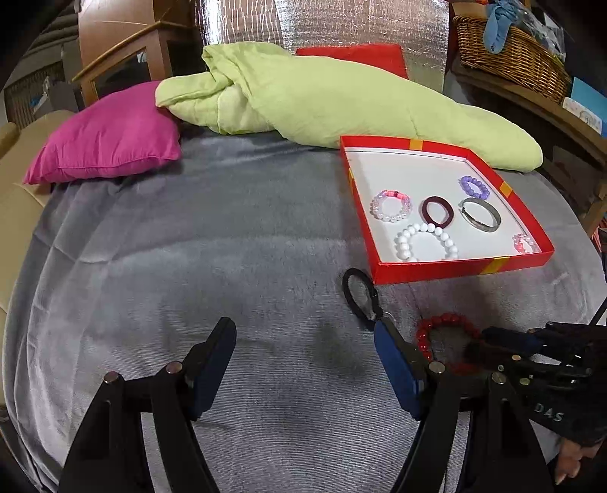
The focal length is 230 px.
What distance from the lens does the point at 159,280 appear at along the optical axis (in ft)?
0.691

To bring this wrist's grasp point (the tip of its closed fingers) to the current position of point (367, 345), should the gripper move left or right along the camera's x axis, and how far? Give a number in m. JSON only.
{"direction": "right", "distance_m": 0.048}

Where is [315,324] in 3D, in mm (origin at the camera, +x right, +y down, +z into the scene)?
(10, 50, 175)

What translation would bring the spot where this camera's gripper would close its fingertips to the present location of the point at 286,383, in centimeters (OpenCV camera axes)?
(-1.1, 5.1, 1.5)

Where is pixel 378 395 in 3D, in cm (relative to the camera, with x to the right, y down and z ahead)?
(5.2, 9.3, 13.5)

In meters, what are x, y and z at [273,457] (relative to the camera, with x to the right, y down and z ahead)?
(-0.019, 0.130, 0.112)

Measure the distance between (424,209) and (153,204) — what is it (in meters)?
0.397

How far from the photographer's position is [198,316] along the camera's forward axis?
0.183 m

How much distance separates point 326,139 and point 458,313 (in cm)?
32.0

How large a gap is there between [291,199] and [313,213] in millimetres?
41

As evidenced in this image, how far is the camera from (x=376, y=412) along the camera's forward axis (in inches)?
5.03

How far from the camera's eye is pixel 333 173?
32.0 cm

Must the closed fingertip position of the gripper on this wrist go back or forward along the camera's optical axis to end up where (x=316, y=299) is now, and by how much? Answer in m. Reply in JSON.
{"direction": "forward", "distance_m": 0.060}

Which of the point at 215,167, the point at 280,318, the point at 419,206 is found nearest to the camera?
the point at 280,318

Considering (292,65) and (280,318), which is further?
(292,65)

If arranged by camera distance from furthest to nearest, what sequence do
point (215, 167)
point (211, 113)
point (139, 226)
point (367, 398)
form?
point (215, 167), point (211, 113), point (139, 226), point (367, 398)

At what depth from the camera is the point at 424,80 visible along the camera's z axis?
644mm

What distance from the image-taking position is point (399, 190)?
276 millimetres

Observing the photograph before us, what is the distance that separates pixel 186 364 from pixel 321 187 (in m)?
0.270

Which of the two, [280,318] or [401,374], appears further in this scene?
[280,318]

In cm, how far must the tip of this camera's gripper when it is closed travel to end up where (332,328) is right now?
5.1

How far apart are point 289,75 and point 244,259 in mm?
300

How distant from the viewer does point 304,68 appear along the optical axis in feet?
0.929

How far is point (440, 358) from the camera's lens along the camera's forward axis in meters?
0.143

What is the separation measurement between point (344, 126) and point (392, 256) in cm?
24.2

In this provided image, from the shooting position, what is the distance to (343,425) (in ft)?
0.409

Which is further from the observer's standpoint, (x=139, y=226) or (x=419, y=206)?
(x=139, y=226)
